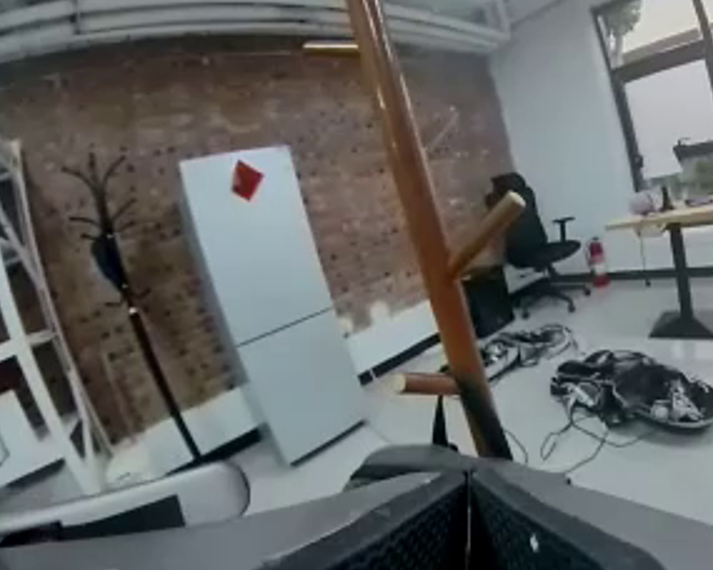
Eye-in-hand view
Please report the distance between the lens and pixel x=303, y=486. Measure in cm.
161cm
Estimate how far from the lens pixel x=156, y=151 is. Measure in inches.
81in
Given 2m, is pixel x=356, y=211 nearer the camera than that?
no
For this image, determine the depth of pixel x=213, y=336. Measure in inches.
86in
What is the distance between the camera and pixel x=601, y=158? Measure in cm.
272cm
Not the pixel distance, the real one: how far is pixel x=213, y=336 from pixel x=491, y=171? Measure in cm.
267cm
